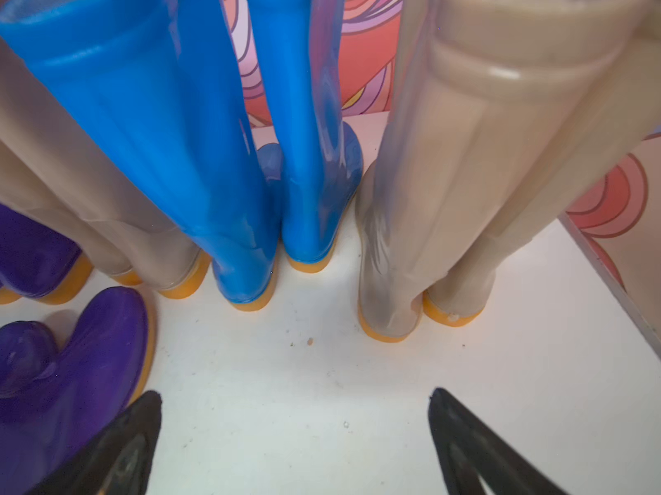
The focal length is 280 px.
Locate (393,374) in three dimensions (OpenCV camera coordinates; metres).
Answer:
(0.059, 0.116, 0.280)

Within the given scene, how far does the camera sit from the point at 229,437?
247 mm

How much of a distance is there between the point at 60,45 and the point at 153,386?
0.288 m

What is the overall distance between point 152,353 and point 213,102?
270mm

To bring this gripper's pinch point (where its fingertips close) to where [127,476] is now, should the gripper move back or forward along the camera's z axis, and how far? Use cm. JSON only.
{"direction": "back", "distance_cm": 2.9}

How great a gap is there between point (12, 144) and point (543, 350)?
43.7 cm

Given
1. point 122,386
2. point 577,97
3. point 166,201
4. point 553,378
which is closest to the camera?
point 577,97

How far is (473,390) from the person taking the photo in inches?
10.82

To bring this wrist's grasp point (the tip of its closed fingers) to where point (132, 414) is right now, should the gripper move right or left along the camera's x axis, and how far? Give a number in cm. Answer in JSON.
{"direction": "left", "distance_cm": 4.5}

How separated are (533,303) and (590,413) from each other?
0.095 metres

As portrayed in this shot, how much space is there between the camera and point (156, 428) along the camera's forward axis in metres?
0.078

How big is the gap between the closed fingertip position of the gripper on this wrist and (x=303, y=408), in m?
0.190

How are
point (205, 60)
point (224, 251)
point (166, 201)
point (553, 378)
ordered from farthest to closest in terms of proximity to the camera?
point (553, 378) → point (224, 251) → point (166, 201) → point (205, 60)

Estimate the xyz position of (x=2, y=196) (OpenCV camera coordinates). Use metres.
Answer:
(-0.257, -0.037, 0.186)

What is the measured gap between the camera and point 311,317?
309mm

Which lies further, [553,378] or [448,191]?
[553,378]

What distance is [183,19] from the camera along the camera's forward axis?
0.374ft

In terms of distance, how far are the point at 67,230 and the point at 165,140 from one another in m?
0.215

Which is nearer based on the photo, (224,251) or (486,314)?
(224,251)

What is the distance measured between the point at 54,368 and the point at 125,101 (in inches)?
10.18

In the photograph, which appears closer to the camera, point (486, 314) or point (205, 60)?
point (205, 60)

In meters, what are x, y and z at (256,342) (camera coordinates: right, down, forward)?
(-0.082, 0.096, 0.294)

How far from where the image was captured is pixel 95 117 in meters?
0.108

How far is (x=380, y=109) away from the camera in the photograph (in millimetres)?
548

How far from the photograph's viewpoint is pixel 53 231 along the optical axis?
0.287 metres

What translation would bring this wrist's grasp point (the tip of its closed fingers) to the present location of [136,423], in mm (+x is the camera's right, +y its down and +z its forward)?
(-42, -5, -24)

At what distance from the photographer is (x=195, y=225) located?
176 mm
